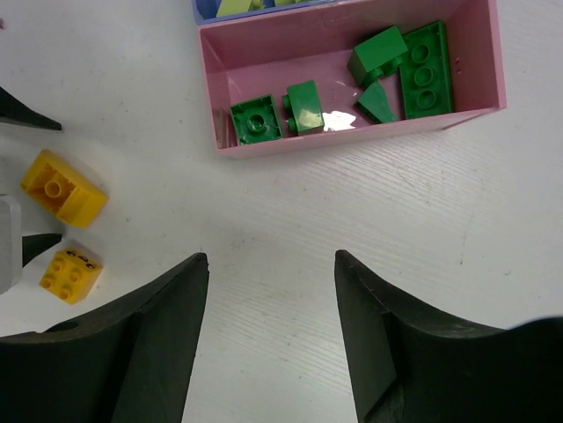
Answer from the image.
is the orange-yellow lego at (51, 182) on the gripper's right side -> no
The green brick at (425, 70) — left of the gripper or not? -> no
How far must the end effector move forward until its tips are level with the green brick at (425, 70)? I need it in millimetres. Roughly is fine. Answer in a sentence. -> It's 154 millimeters.
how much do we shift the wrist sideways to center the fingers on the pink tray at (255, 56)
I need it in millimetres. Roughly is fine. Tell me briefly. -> About 14 millimeters to the left.
